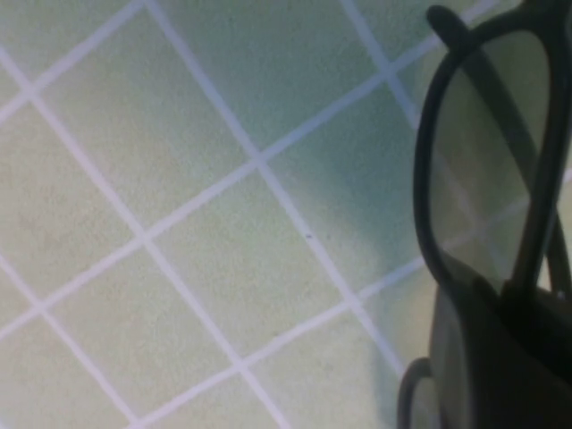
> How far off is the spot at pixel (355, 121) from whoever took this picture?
6 inches
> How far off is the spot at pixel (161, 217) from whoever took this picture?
6 inches
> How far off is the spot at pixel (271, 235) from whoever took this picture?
6 inches
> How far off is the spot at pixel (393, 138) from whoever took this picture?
6 inches
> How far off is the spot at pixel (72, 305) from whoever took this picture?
7 inches
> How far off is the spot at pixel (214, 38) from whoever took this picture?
6 inches
